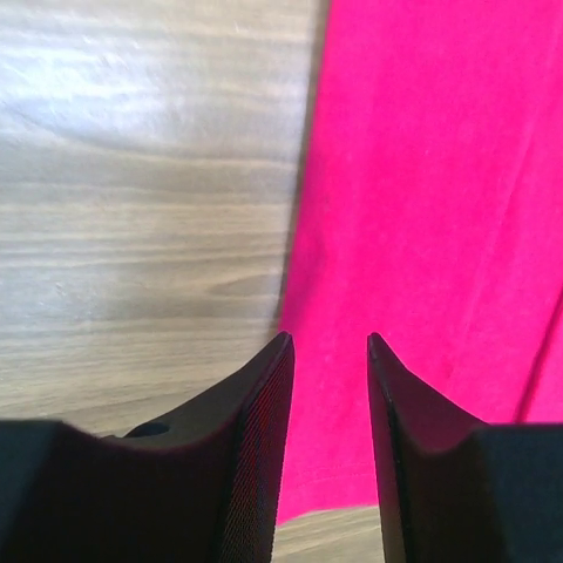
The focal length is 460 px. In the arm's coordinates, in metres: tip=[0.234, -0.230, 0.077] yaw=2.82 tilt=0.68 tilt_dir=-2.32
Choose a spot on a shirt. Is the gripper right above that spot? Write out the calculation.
Shirt: pixel (473, 176)
Where the gripper would land: (287, 294)
Offset right in the image: about 0.092 m
Offset up in the image: about 0.051 m
Image right, in the arm's axes = (cos(yaw), sin(yaw)) = (cos(2.82), sin(2.82)) = (-0.949, 0.316)
Image up, in the arm's axes = (-sin(yaw), cos(yaw)) = (-0.316, -0.949)
Move = offset right * image right + offset up * image up = 0.092 * (-0.949, 0.316) + 0.051 * (-0.316, -0.949) = (-0.103, -0.019) m
New position = tip + move = (0.234, -0.230) + (-0.103, -0.019) = (0.131, -0.249) m
Length of the move = sqrt((-0.103)^2 + (-0.019)^2) = 0.105 m
Lined up (within 0.02 m)? 0.105 >= 0.02, so no
